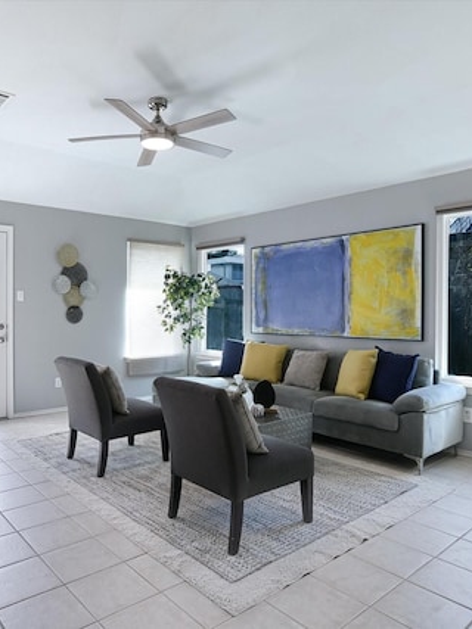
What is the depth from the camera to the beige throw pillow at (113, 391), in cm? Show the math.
Edge pixels: (104, 365), (124, 414)
Real size across the view ≈ 39.5 cm
Size in the image = √((124 - 104)² + (414 - 365)²) = 53 px
Focal length ≈ 480 px
Distance from the camera = focal length × real size / size in the image = 480 × 39.5 / 53 = 357.7 cm
